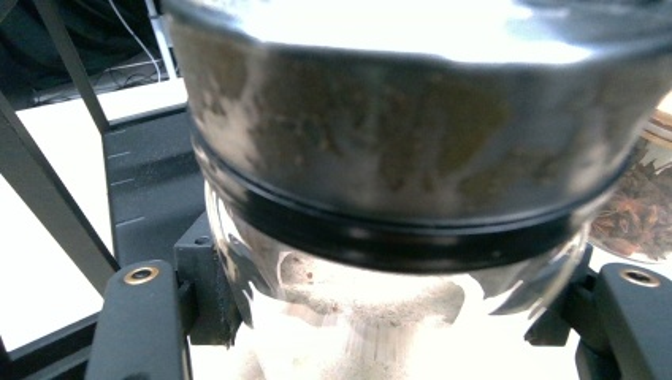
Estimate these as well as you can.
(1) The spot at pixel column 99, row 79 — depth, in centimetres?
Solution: 185.2 centimetres
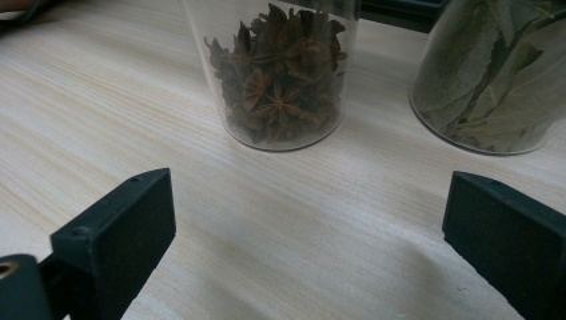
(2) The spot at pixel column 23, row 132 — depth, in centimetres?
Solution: 15.4 centimetres
